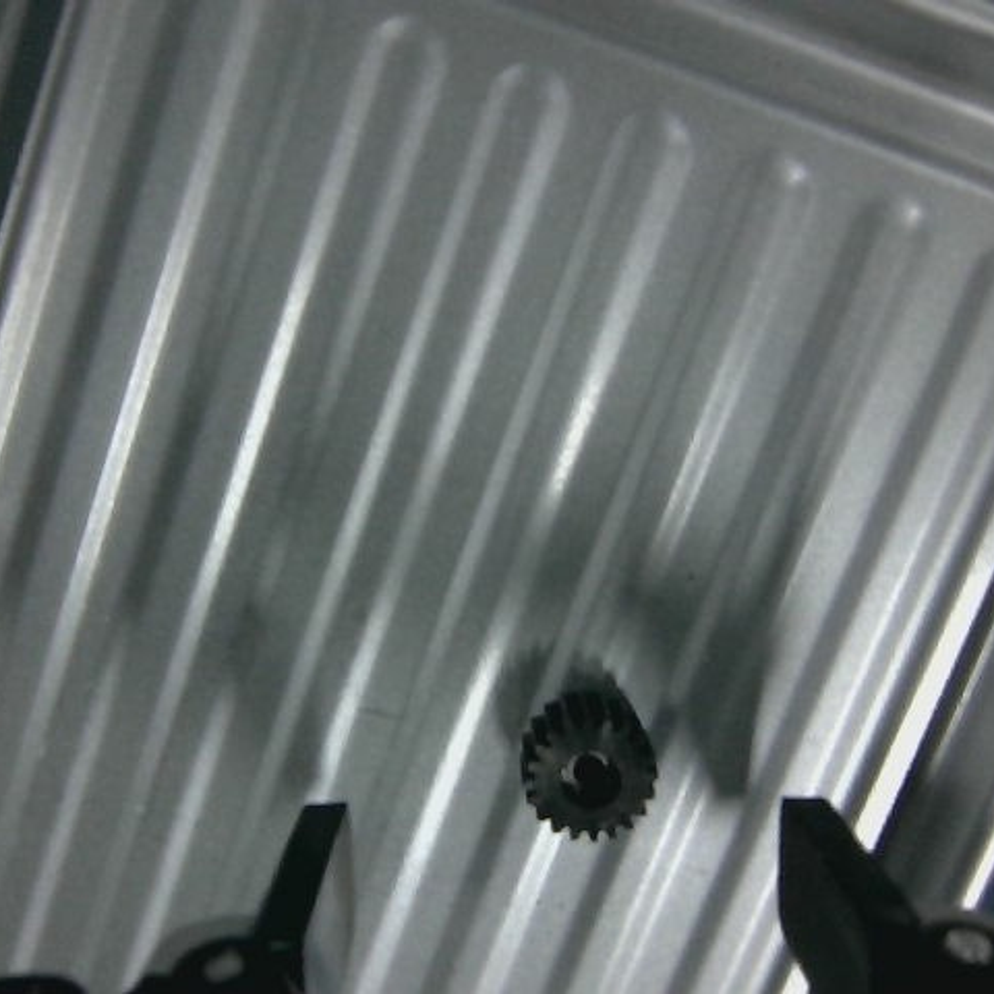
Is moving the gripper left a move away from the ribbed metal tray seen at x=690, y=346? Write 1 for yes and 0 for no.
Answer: 1
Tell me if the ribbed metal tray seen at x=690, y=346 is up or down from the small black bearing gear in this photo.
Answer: Up.
